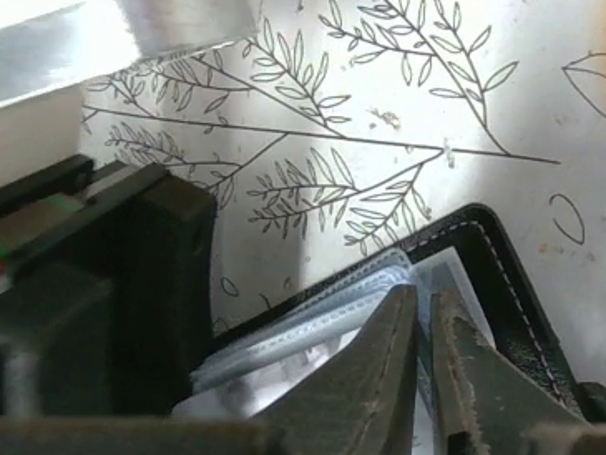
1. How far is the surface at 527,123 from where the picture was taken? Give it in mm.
Somewhere near 137 millimetres.
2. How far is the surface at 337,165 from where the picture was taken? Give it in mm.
Somewhere near 164 millimetres.
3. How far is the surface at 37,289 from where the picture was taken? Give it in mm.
Somewhere near 120 millimetres.
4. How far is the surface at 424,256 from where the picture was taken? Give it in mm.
Somewhere near 152 millimetres.
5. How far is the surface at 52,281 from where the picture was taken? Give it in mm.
Somewhere near 122 millimetres.
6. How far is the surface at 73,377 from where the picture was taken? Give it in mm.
Somewhere near 125 millimetres.
